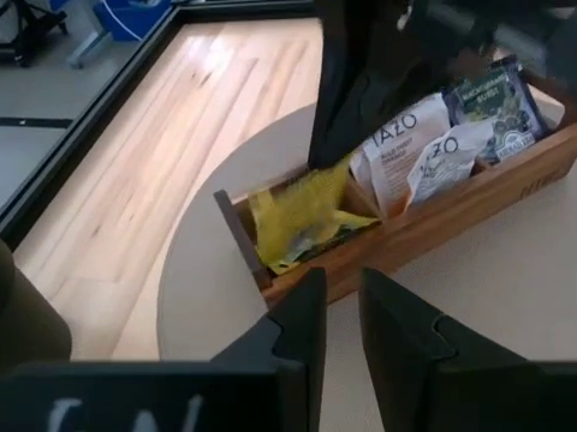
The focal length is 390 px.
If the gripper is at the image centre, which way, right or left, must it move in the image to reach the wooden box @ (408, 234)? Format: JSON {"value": "right"}
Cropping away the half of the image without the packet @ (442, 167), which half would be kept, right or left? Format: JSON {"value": "right"}
